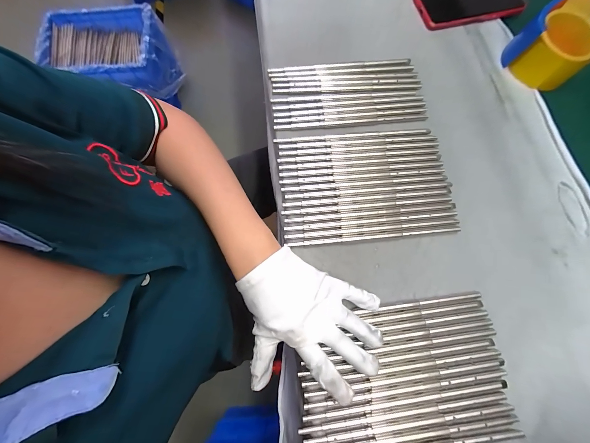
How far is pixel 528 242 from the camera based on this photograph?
0.313 metres

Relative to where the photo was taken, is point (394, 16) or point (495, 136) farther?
point (394, 16)

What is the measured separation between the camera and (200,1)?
132.1 centimetres

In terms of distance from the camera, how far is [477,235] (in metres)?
0.319

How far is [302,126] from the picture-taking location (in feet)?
1.169

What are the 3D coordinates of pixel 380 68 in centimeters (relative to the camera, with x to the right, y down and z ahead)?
(12.6, -22.5, 37.9)

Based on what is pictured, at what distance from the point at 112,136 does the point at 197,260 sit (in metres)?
0.135

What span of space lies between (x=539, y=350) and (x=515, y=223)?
0.143 metres

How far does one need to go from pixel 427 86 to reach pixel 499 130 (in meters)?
0.115

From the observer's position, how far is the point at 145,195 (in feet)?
0.726

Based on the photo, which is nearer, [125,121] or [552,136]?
[125,121]

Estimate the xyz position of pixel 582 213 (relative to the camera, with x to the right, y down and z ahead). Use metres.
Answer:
(0.358, -0.010, 0.319)

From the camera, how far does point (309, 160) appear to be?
33.8cm

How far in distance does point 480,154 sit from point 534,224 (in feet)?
0.354

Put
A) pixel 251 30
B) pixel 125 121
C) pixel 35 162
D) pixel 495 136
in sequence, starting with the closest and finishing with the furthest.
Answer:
pixel 35 162 < pixel 125 121 < pixel 495 136 < pixel 251 30

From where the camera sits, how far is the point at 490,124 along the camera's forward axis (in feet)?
1.160

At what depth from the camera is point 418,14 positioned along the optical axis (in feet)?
1.358

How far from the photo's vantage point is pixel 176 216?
244mm

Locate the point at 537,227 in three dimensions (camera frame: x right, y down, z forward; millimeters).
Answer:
(299, 7, 317)

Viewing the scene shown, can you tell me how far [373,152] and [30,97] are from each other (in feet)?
1.083

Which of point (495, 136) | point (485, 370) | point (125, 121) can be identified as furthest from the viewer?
point (495, 136)

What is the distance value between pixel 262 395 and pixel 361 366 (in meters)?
0.947

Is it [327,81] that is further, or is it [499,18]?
[499,18]
